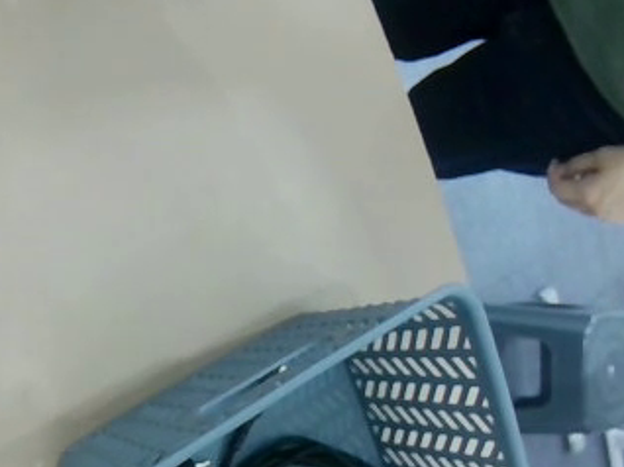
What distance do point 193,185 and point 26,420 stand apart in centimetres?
15.7

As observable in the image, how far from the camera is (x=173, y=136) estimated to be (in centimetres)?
39.1

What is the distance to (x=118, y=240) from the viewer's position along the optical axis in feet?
1.231

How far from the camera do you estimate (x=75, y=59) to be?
0.391 meters

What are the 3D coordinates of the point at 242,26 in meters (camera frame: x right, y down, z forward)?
(-0.038, -0.123, 0.410)

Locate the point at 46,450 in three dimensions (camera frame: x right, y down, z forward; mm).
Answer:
(-140, 113, 347)

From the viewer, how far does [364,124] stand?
41.1 centimetres

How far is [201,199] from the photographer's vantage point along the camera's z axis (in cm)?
38.7

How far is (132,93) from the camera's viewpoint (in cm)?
39.2

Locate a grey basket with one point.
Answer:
[471, 444]

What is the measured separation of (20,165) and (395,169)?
0.210m

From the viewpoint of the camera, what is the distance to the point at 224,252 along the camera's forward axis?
0.383m

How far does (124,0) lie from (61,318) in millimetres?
191

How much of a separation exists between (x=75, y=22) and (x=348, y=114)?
0.549 ft

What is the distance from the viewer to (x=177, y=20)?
0.405 metres
